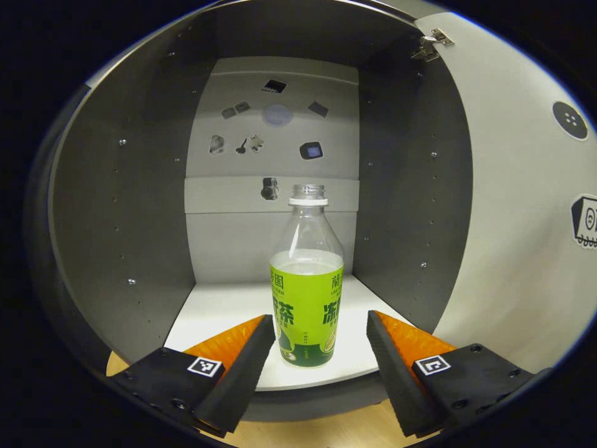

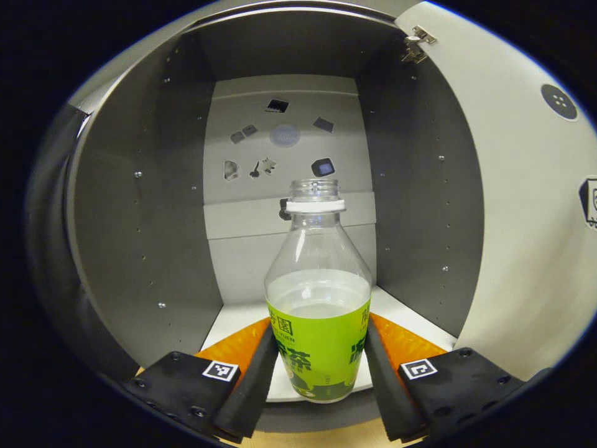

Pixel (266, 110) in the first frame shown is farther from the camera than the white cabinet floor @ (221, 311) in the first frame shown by 67 mm.
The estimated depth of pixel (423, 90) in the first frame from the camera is 173 mm.
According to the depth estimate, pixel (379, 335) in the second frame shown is 94 mm from the camera.
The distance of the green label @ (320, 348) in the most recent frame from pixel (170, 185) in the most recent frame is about 283 mm.
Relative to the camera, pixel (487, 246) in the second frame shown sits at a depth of 126 mm.
